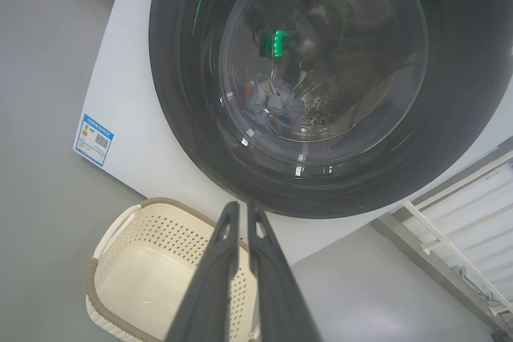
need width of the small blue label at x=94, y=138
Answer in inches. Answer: Approximately 3 in.
